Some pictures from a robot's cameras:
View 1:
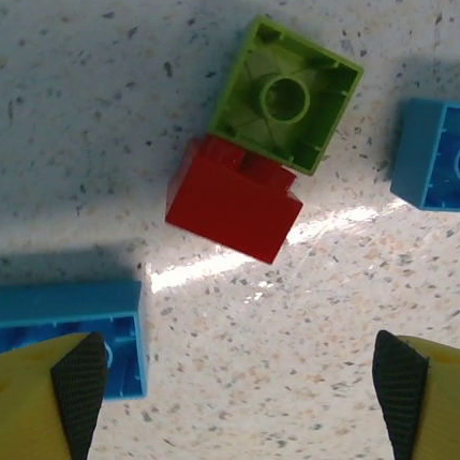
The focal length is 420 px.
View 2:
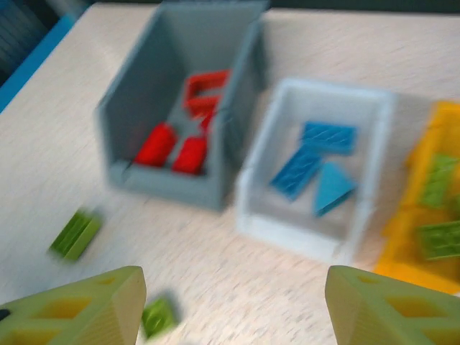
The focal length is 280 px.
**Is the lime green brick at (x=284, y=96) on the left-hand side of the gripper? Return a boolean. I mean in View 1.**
false

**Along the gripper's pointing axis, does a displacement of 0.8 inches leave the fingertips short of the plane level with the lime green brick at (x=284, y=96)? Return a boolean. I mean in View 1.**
true

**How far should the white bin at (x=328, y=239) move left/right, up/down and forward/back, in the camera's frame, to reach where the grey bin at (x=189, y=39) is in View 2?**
left: 6.0 inches / up: 10.2 inches / forward: 5.6 inches

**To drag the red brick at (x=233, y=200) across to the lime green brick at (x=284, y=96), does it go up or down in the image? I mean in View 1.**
up

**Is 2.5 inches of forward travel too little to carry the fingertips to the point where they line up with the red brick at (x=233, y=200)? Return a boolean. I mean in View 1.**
false

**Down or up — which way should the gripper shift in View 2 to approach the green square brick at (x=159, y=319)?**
down

